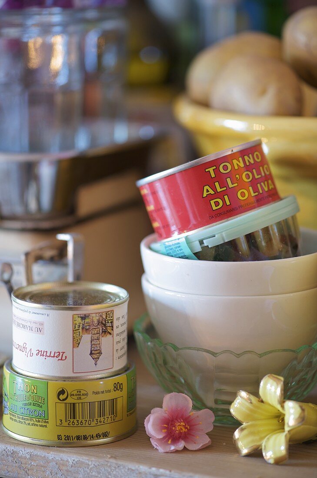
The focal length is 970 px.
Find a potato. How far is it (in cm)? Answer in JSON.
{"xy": [221, 57], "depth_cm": 77.4}
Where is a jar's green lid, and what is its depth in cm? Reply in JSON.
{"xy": [238, 226], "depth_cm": 59.2}
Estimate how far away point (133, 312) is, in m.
0.768
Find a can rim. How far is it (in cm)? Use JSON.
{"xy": [63, 380], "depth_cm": 57.4}
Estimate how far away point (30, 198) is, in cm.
70.8
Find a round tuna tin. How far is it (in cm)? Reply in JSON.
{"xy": [208, 190], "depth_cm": 59.9}
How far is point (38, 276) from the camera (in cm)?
70.6
